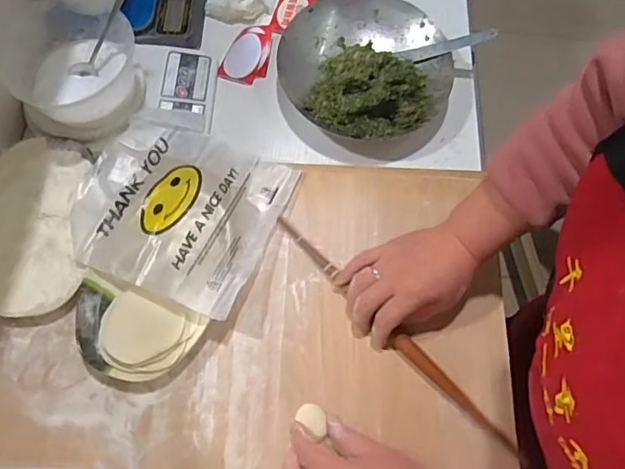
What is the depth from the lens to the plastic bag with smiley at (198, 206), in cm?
57.8
